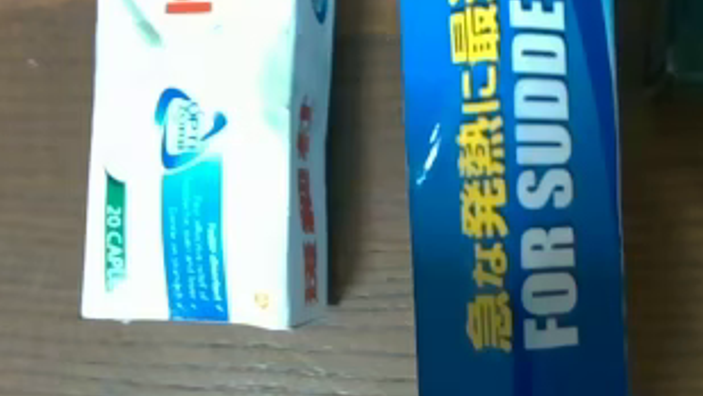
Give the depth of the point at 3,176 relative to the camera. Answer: 20.9 centimetres
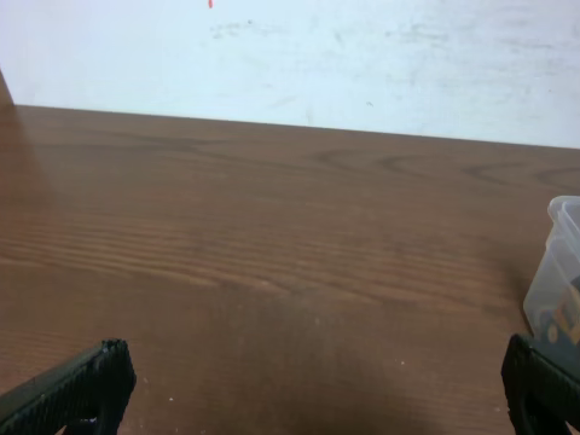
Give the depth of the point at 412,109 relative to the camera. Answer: 56.5 centimetres
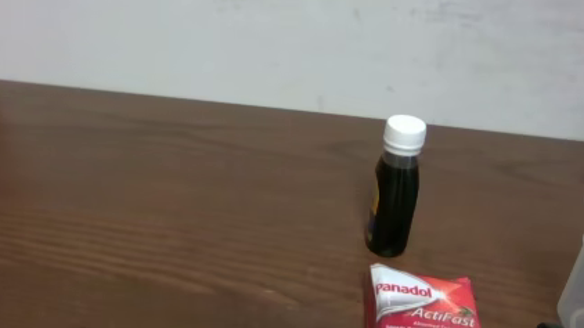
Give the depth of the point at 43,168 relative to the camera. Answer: 47.3 centimetres
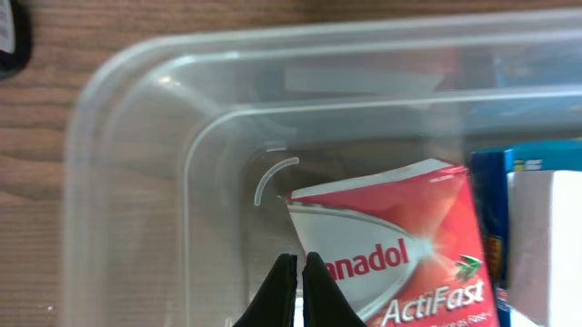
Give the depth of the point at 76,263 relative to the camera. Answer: 14.7 centimetres
